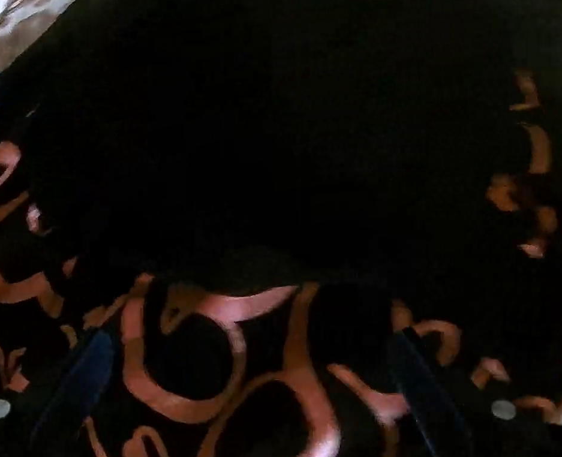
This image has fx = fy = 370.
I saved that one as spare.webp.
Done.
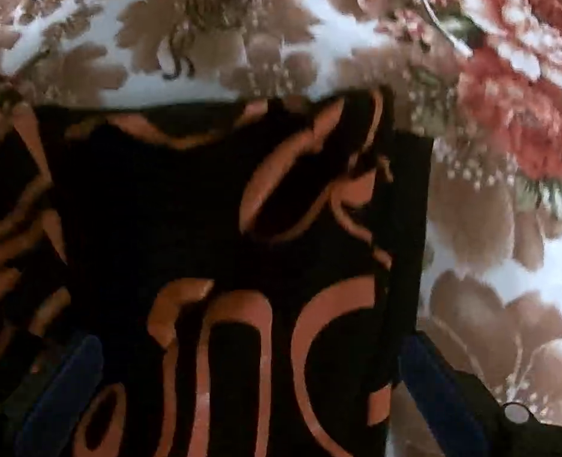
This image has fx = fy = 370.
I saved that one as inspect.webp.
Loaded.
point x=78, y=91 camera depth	29.5 centimetres
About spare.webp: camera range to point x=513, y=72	20.5 centimetres
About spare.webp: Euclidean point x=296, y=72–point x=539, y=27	23.0 centimetres
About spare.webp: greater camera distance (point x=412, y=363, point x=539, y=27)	point x=539, y=27
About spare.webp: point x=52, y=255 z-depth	19.9 centimetres
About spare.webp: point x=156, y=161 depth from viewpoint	20.6 centimetres
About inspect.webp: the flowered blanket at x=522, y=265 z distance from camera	22.3 centimetres
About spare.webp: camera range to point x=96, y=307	18.7 centimetres
